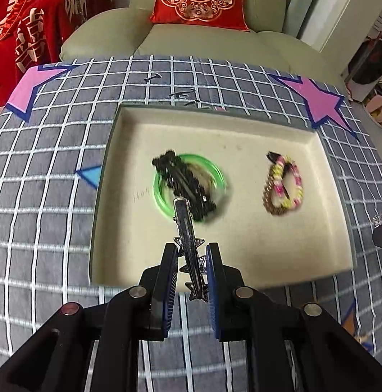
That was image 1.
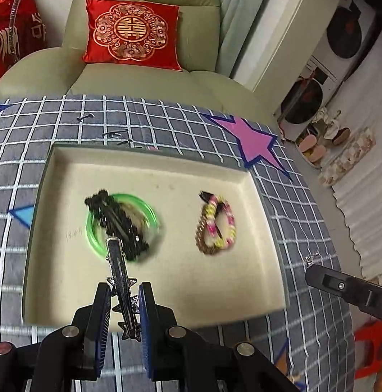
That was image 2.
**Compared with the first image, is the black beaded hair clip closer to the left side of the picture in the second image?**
Yes.

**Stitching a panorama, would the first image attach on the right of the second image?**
No.

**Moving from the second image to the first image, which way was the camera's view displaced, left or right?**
Left.

